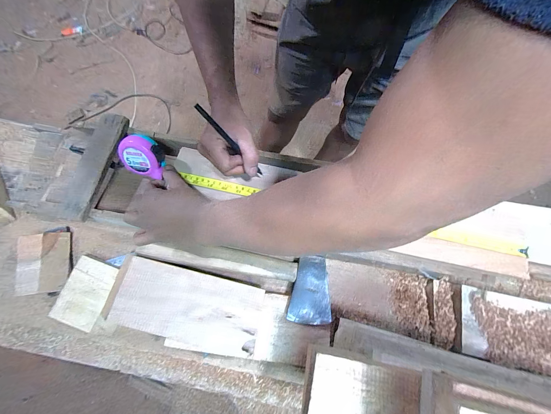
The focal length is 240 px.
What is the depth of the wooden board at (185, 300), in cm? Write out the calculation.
Opposite edges: (115, 293), (257, 330)
Actual size ≈ 23.8 cm
Size in pixels = √((257 - 115)² + (330 - 293)²) = 147 px
Depth = focal length · actual size / size in pixels = 240 · 23.8 / 147 = 38.9 cm
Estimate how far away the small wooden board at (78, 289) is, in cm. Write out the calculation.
Opposite edges: (101, 260), (68, 326)
Actual size ≈ 12.4 cm
Size in pixels = √((101 - 68)² + (326 - 260)²) = 74 px
Depth = focal length · actual size / size in pixels = 240 · 12.4 / 74 = 40.2 cm
